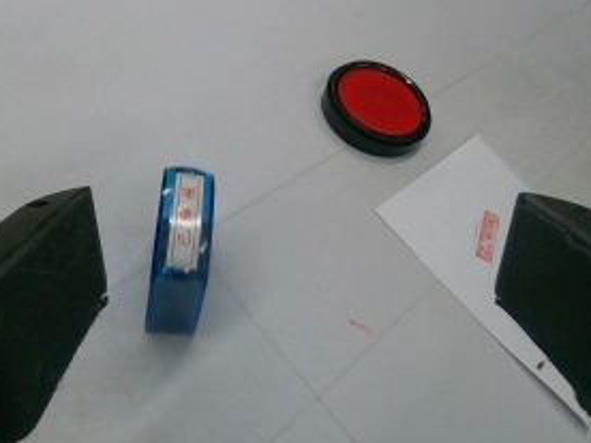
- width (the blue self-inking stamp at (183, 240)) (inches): 0.7
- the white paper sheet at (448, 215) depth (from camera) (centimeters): 26.7
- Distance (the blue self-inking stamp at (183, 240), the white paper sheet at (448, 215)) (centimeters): 17.0
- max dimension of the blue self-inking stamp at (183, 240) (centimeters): 6.6
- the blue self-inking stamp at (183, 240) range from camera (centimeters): 16.6
